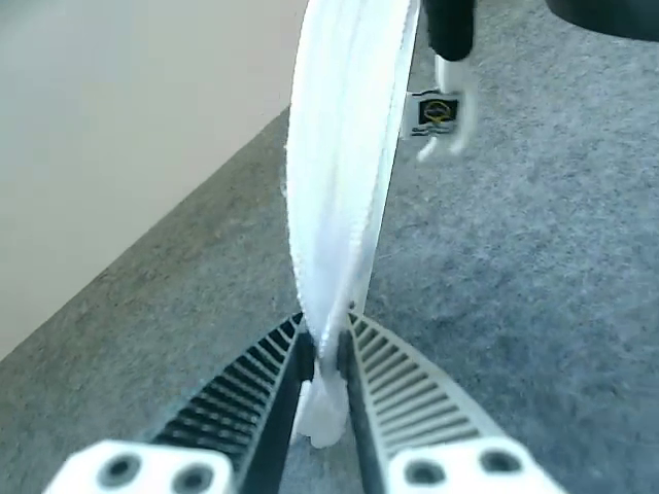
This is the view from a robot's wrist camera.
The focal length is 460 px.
Compared with pixel x=605, y=156, is pixel x=610, y=340 closer to the camera?
=> yes
What's the camera's distance to pixel x=616, y=133 (m)?
=> ~0.306 m
Tell me the distance between the camera and pixel x=602, y=479. [m]
=> ~0.194 m
